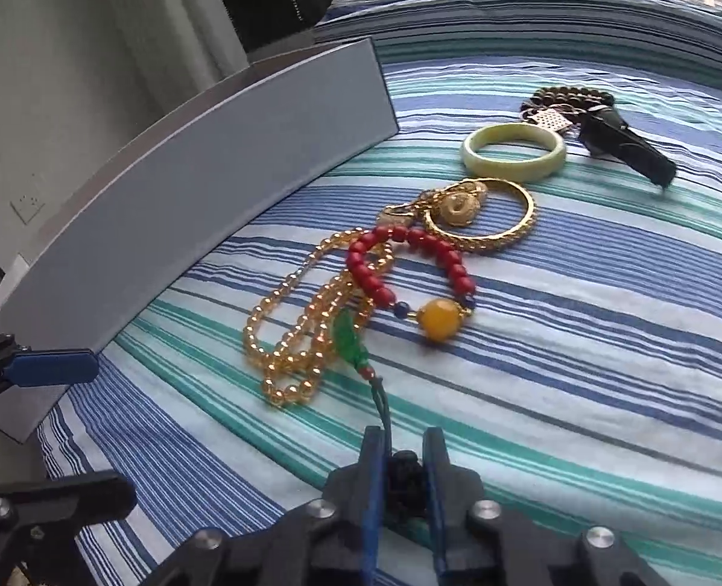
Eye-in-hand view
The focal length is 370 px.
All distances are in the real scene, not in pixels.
Pixel (x=544, y=110) and pixel (x=645, y=401) are 266 mm apart.
The distance separating pixel (x=140, y=194) and pixel (x=231, y=469) is roughly 207 mm.
The range from the camera to pixel (x=322, y=398) is 156 mm.
The segment joining pixel (x=339, y=127) and pixel (x=322, y=398) has a length of 229 mm.
The z-distance from the camera to pixel (x=645, y=401) is 109 mm.
With pixel (x=327, y=406) set to zero depth, pixel (x=140, y=194) sits at 83 mm.
